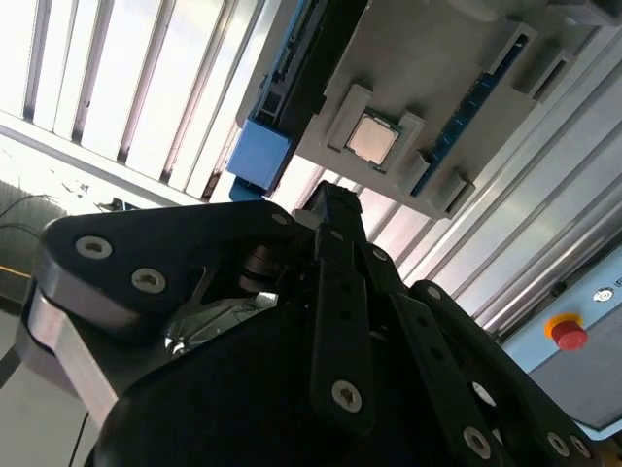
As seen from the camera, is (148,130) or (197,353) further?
(148,130)

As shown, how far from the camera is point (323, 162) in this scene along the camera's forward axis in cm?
33.0

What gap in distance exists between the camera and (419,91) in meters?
0.297

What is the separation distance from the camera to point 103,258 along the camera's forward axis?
73mm

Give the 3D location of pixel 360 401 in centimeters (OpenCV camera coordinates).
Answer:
(0.9, 2.9, 6.5)

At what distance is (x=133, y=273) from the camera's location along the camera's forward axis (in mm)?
73

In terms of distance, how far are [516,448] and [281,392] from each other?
57mm

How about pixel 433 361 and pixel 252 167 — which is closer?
pixel 433 361

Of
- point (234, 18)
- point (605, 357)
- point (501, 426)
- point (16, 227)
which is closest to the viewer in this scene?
point (501, 426)

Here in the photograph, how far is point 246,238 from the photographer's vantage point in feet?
0.332

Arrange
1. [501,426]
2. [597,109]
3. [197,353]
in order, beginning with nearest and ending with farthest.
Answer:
[197,353] → [501,426] → [597,109]

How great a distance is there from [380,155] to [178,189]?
0.612 ft

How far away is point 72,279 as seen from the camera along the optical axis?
0.219ft

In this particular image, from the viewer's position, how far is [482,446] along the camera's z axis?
2.63 inches

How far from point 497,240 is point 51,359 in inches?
15.17

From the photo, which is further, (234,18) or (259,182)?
(234,18)

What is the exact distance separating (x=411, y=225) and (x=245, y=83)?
0.650 feet

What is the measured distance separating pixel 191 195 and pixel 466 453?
1.100 ft

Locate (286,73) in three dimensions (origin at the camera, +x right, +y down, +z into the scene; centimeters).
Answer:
(-0.9, -6.4, 15.6)

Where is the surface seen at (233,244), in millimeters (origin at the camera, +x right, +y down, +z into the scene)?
(-19, 3, 99)

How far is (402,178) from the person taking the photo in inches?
13.08

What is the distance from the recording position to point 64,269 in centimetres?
6.7

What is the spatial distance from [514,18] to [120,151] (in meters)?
0.329
